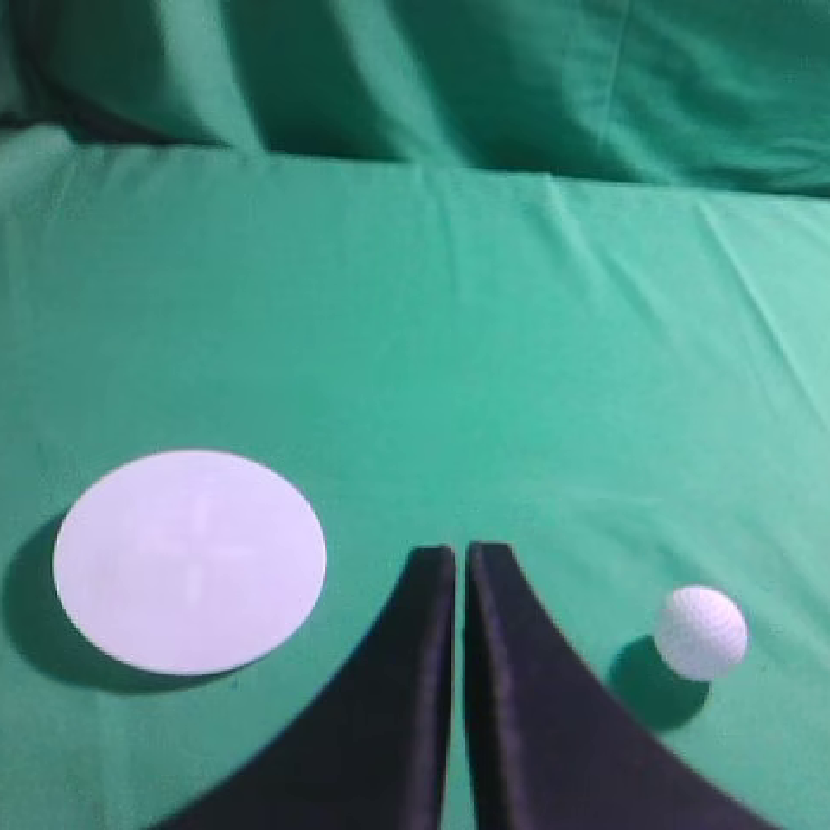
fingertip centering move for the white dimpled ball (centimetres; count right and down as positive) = (+10.4, +15.4)
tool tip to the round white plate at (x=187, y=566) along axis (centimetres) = 23.1
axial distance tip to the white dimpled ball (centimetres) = 20.4
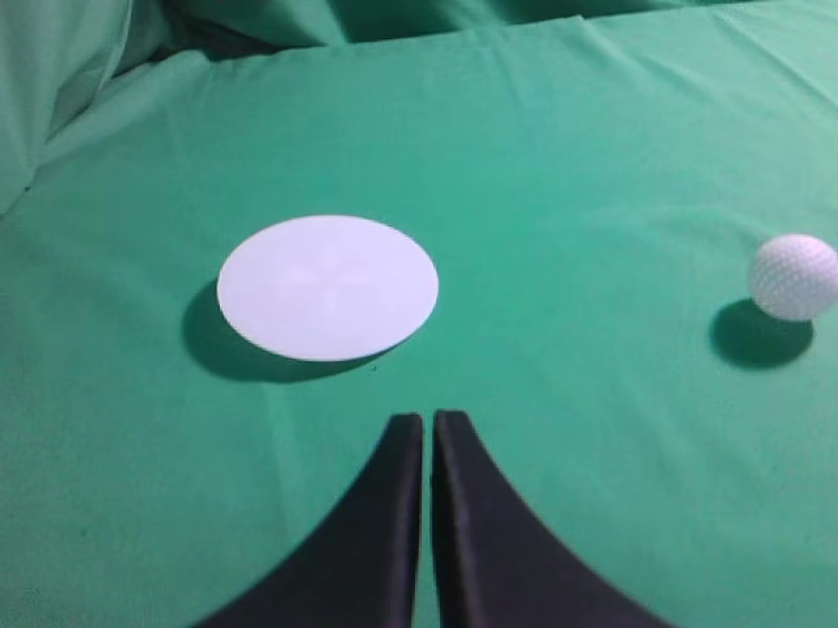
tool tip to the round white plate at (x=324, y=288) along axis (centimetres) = 22.7
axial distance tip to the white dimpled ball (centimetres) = 17.5
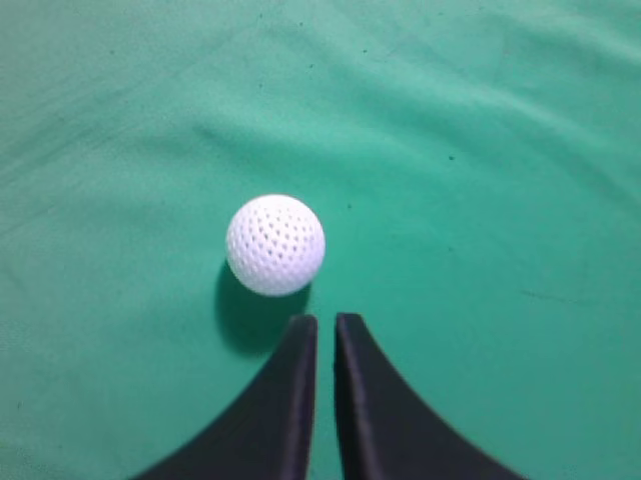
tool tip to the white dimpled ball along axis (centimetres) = 6.9
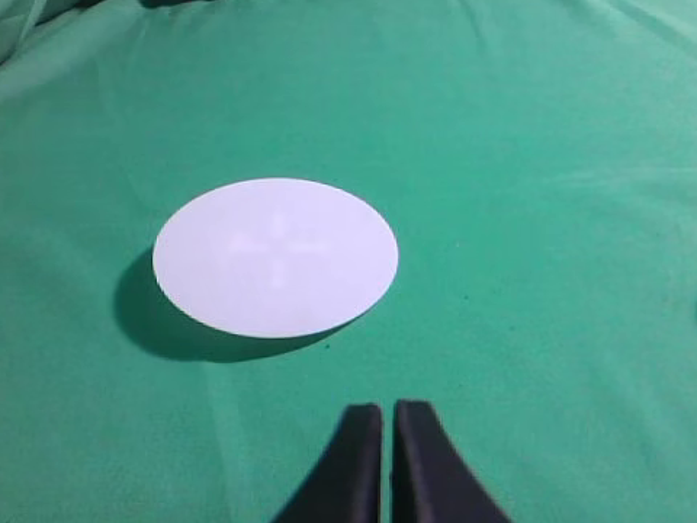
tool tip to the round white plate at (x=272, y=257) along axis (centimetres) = 22.7
